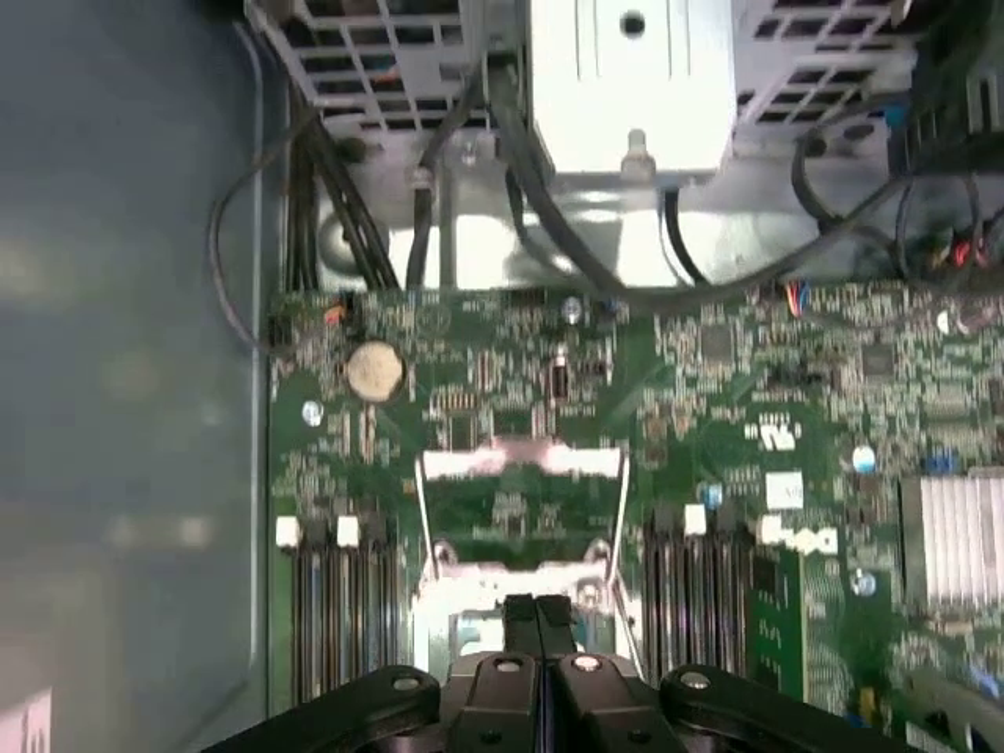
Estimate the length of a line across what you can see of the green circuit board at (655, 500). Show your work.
Actual size: about 22.5 cm
Opposite edges: (270, 500), (901, 500)
Size in the image = 901 - 270 = 631 px
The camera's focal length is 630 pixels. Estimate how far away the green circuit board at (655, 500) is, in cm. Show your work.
Depth = focal length * actual size / size in the image = 630 * 22.5 / 631 = 22.5 cm
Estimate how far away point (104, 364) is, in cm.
13.8
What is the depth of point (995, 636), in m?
0.215
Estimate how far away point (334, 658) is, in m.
0.218
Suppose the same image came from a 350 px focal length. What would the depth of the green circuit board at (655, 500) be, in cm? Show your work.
Depth = focal length * actual size / size in the image = 350 * 22.5 / 631 = 12.5 cm
